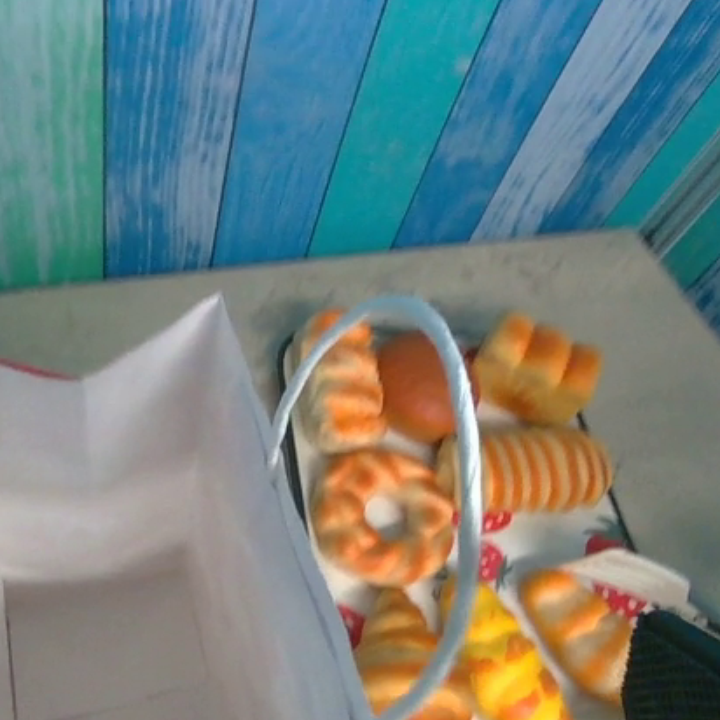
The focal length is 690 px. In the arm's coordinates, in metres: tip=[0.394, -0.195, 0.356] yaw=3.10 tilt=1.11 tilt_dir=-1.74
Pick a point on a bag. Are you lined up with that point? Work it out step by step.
Bag: pixel (100, 518)
Where the gripper would land if lowered vertically: below the picture
Gap right in the picture ~ -0.046 m
Gap up in the picture ~ 0.123 m
Picture right, in the arm's axes = (cos(yaw), sin(yaw)) = (cos(3.10), sin(3.10)) = (-0.999, 0.042)
Picture up, in the arm's axes = (-sin(yaw), cos(yaw)) = (-0.042, -0.999)
Move = gap right * picture right + gap up * picture up = -0.046 * (-0.999, 0.042) + 0.123 * (-0.042, -0.999) = (0.041, -0.125) m
Target = tip + move = (0.394, -0.195) + (0.041, -0.125) = (0.435, -0.320) m
Distance to move = sqrt(0.041**2 + (-0.125)**2) = 0.132 m
Lined up (within 0.02 m)? 0.132 >= 0.02, so no
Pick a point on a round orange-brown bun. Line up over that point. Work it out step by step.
Round orange-brown bun: pixel (411, 374)
Where the gripper would land if lowered vertically: below the picture
Gap right in the picture ~ 0.159 m
Gap up in the picture ~ 0.303 m
Picture right, in the arm's axes = (cos(yaw), sin(yaw)) = (cos(3.10), sin(3.10)) = (-0.999, 0.042)
Picture up, in the arm's axes = (-sin(yaw), cos(yaw)) = (-0.042, -0.999)
Move = gap right * picture right + gap up * picture up = 0.159 * (-0.999, 0.042) + 0.303 * (-0.042, -0.999) = (-0.172, -0.296) m
Target = tip + move = (0.394, -0.195) + (-0.172, -0.296) = (0.222, -0.491) m
Distance to move = sqrt((-0.172)**2 + (-0.296)**2) = 0.342 m
Lined up before the move (within 0.02 m)? 0.342 >= 0.02, so no
